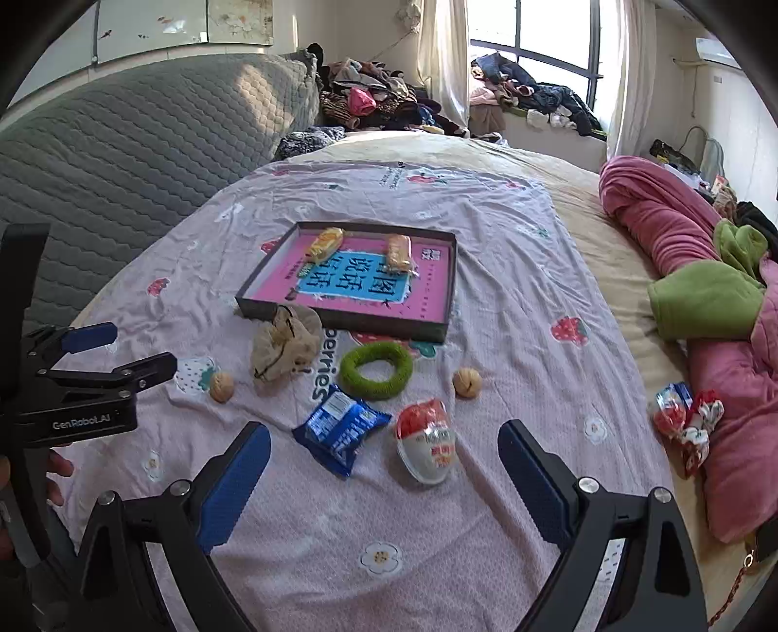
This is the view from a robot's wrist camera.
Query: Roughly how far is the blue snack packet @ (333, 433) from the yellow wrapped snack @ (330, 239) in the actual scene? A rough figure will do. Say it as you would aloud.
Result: Thirty-five centimetres
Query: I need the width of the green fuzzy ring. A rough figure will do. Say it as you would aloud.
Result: Eight centimetres
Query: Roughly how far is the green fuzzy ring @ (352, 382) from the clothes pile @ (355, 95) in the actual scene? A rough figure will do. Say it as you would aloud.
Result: One hundred eighty-eight centimetres
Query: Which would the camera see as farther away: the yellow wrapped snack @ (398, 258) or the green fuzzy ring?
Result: The yellow wrapped snack
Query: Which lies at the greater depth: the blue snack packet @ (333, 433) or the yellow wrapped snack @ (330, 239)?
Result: The yellow wrapped snack
